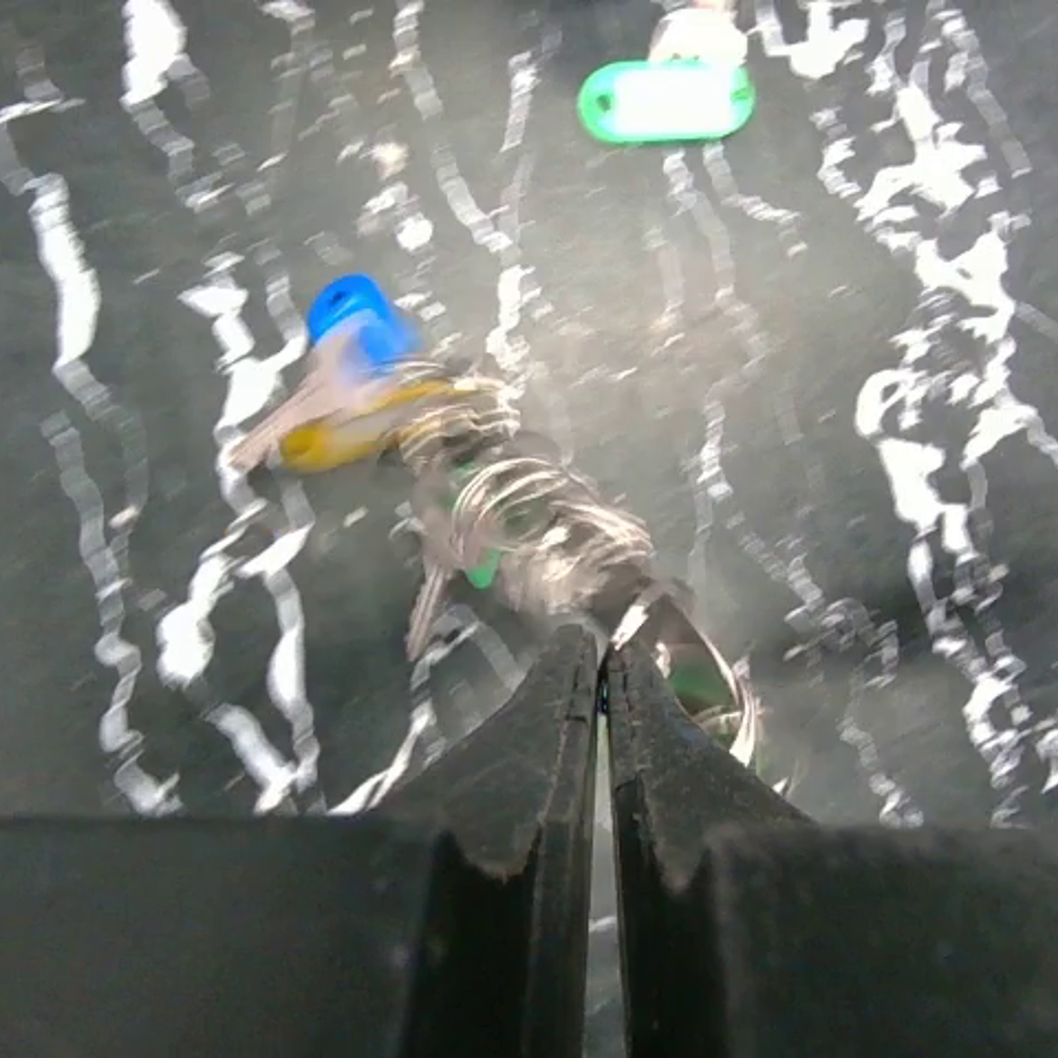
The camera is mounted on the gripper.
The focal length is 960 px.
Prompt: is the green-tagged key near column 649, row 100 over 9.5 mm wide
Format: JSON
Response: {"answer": true}

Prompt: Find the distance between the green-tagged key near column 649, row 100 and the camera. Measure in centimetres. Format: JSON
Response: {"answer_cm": 27.5}

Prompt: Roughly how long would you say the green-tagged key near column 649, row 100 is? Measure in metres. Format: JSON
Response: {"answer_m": 0.052}

